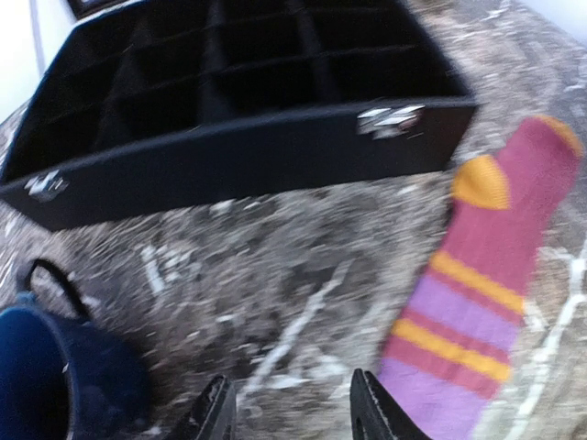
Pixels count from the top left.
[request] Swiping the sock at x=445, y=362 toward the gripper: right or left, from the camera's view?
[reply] Left.
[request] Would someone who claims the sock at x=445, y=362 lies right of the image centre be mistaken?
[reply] No.
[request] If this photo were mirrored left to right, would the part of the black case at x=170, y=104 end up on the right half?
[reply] Yes.
